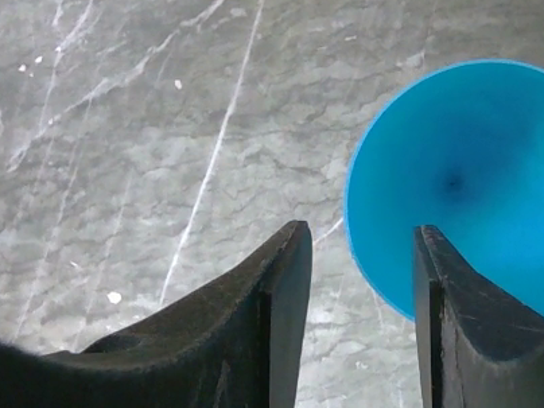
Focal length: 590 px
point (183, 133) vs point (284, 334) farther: point (183, 133)
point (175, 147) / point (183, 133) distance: 0.009 meters
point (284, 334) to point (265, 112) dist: 0.243 meters
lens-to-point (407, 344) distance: 0.338 meters
